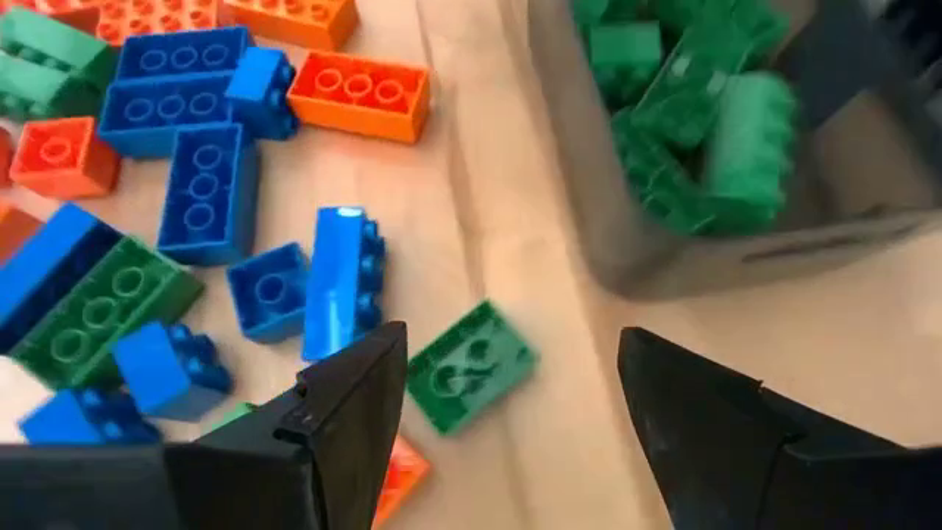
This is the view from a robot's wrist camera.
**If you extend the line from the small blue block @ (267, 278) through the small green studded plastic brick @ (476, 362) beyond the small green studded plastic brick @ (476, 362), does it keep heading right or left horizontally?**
right

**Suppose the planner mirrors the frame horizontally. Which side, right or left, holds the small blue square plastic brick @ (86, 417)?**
right

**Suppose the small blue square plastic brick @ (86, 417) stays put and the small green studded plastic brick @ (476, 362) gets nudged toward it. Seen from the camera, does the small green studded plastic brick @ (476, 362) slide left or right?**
left

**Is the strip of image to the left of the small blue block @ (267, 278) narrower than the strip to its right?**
yes

